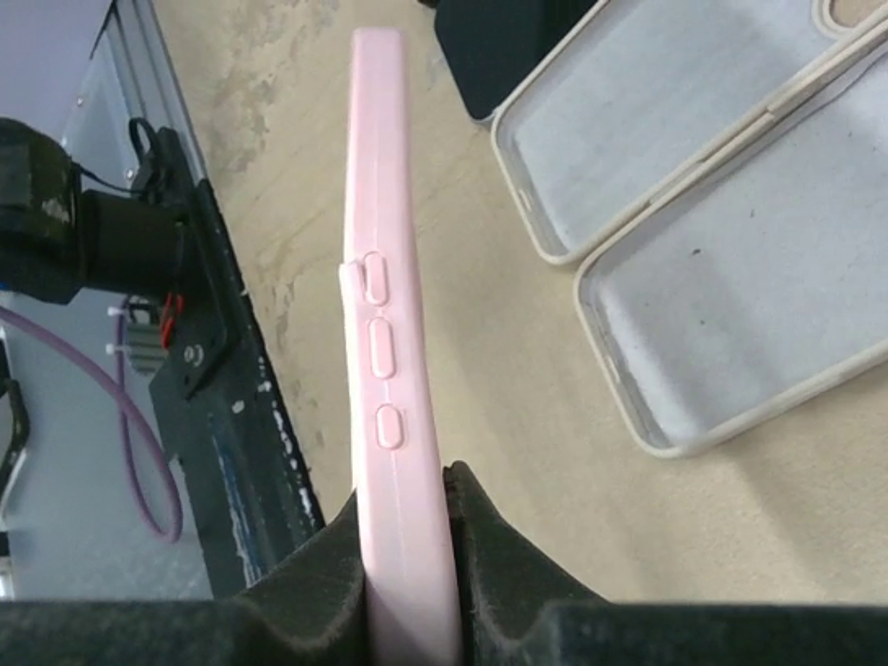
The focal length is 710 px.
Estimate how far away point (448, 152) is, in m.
0.310
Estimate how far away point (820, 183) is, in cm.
19.7
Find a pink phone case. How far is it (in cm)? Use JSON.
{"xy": [397, 469], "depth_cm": 9.9}
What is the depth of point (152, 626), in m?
0.034
